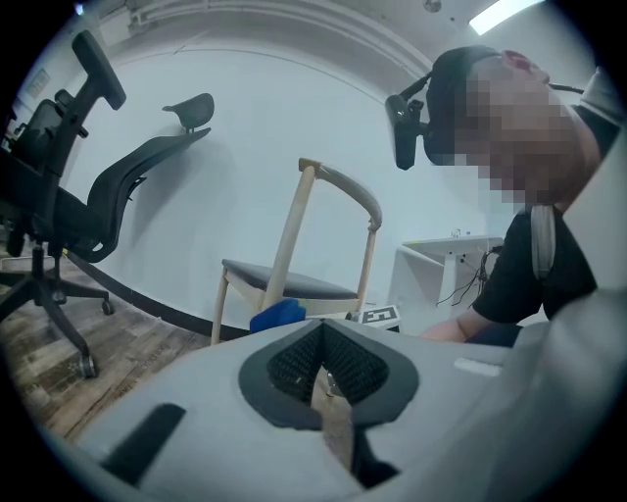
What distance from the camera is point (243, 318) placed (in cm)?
64.1

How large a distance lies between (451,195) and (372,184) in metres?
1.240

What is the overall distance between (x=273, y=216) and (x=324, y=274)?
401mm

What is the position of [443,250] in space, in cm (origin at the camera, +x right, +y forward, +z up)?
(76.7, 73.7, -0.9)

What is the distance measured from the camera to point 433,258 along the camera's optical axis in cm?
105.4

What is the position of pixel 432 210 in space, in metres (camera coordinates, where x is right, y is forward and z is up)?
(1.064, 1.135, 0.355)

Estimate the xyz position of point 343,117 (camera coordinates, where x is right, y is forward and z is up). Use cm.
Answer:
(20.7, 91.1, 101.7)

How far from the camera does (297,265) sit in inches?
29.24

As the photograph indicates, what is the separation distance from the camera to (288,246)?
0.257 meters

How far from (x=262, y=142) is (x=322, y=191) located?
1.507 ft

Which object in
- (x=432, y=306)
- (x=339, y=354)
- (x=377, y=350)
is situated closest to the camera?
(x=377, y=350)

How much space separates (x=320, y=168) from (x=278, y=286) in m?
0.243

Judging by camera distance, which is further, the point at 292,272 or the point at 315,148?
the point at 315,148

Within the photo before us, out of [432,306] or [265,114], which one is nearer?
[265,114]

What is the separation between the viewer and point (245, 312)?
2.125 ft

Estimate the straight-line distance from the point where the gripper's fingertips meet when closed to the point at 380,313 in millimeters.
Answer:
136

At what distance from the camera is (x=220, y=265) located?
0.630 m

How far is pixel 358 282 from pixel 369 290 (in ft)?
0.341

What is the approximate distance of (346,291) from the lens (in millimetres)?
436

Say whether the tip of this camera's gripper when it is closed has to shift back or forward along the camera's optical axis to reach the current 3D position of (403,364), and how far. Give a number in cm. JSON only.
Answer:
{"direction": "back", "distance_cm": 6.0}

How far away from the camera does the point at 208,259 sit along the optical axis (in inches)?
24.12

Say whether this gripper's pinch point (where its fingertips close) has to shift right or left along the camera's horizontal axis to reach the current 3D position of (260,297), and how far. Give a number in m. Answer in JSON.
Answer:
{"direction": "left", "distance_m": 0.113}

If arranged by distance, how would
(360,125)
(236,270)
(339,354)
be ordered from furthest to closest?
(360,125) > (236,270) > (339,354)

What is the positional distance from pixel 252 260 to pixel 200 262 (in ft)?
0.841

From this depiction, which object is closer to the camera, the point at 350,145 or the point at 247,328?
the point at 247,328

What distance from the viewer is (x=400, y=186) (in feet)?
3.328

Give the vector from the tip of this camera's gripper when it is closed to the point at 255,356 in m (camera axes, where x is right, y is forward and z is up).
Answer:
(-0.038, -0.049, 0.001)
